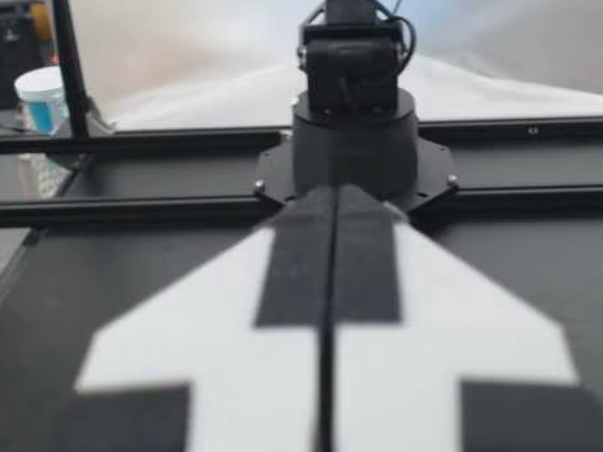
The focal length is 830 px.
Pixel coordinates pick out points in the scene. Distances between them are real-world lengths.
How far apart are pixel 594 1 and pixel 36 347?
2.410ft

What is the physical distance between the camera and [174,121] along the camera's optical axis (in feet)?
3.360

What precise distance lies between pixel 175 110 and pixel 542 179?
0.448 metres

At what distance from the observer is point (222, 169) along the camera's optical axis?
0.935 metres

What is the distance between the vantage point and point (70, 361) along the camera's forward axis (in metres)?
0.634

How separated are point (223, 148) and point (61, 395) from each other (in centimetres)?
45.0

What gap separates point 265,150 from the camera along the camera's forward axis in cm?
97.8

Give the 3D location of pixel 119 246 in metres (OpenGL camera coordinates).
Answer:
(-0.171, -0.020, -0.786)

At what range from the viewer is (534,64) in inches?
40.02

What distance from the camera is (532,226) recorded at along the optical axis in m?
0.789

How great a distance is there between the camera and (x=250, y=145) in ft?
3.244

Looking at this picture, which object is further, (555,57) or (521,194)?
(555,57)

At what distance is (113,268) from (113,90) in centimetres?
33.0

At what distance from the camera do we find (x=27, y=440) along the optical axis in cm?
55.9

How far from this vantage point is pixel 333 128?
2.517 ft

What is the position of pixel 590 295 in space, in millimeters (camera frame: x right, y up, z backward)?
(240, -58, -679)

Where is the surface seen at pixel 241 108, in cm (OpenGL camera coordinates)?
(-7.4, 14.6, -102.5)

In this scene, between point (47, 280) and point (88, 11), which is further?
point (88, 11)

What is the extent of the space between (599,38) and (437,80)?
20.1 centimetres

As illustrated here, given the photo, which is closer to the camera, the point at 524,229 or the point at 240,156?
the point at 524,229

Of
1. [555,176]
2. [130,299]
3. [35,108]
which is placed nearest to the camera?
[130,299]

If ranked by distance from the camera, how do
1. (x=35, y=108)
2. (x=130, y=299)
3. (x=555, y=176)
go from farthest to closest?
(x=35, y=108), (x=555, y=176), (x=130, y=299)

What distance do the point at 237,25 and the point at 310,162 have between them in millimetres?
277
